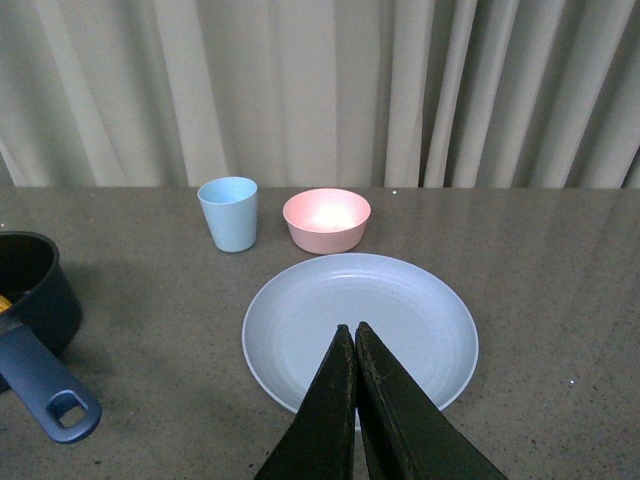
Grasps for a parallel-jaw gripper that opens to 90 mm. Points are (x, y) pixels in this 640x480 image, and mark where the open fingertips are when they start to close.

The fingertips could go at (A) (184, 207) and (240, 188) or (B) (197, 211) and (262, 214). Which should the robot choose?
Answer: B

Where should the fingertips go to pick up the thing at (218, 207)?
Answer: [[196, 214], [264, 205]]

